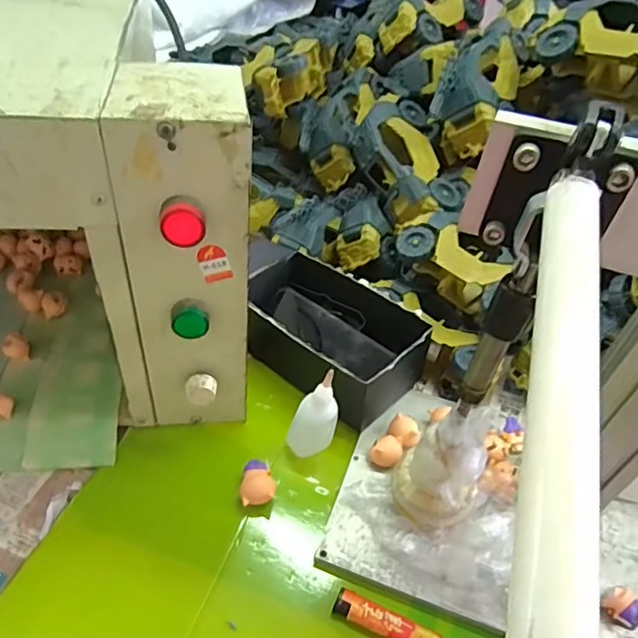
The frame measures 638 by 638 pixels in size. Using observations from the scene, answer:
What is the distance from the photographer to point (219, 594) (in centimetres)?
37.6

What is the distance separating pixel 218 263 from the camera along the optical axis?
37.0 cm

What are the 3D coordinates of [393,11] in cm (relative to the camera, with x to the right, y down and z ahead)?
(9.0, -37.8, 73.3)

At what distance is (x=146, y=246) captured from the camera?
353 mm

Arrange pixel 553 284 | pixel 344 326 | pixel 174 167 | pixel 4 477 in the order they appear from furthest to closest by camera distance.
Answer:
pixel 344 326 > pixel 4 477 > pixel 174 167 > pixel 553 284

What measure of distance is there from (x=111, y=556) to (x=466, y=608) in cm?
27.5

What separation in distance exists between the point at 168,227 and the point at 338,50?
0.579m

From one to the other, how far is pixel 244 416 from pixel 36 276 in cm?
29.8

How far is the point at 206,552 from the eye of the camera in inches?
15.75

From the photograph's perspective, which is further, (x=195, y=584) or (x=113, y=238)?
(x=195, y=584)

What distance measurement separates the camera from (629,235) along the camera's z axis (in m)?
0.283

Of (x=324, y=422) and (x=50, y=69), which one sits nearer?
(x=50, y=69)

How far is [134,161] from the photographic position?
0.313 metres

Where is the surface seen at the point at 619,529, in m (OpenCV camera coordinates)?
(0.251, 0.179, 0.447)

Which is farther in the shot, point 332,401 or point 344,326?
point 344,326

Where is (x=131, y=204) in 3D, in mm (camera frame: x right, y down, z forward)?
(-116, -68, 330)

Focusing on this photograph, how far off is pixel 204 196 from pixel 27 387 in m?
0.287

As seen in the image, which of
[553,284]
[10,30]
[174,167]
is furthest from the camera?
[10,30]

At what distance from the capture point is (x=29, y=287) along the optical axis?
0.565m

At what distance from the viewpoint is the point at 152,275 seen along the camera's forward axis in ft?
1.204

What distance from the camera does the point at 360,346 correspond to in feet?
1.744

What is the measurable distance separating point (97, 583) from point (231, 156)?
0.315m

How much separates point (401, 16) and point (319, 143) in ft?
0.613
